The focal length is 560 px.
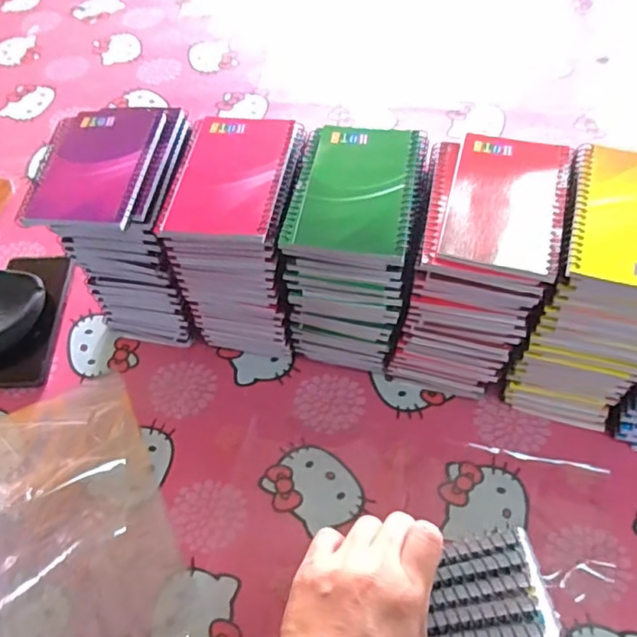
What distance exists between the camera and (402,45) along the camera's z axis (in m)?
0.89

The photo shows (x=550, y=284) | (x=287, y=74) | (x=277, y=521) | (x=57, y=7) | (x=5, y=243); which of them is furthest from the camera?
(x=57, y=7)

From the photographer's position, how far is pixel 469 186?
17.36 inches

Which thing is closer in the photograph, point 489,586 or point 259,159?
point 489,586

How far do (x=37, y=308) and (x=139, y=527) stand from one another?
26.0 centimetres

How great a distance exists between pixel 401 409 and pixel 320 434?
0.08 metres

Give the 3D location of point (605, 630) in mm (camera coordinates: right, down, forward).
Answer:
(221, 241, 428)

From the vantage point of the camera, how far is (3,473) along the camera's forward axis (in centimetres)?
51.4

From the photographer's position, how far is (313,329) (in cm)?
51.7

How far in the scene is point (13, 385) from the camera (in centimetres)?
56.4

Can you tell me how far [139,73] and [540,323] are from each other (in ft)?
2.33

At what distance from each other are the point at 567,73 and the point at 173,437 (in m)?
0.73

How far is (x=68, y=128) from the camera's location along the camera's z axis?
49.5 cm

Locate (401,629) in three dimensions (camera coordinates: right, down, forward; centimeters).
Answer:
(4.2, 15.7, 27.6)

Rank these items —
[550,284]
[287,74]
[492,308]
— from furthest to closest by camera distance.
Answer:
[287,74] > [492,308] > [550,284]

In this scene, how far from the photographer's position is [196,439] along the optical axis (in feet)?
1.73

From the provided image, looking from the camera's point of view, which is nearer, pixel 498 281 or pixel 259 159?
pixel 498 281

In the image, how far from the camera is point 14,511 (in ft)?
1.61

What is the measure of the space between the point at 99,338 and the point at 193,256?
0.20 meters

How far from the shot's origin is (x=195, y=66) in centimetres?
85.9

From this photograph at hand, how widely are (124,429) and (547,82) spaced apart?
72.8 centimetres

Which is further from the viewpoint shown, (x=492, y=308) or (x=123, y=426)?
(x=123, y=426)

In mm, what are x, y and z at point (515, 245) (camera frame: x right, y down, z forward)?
(138, -51, 407)
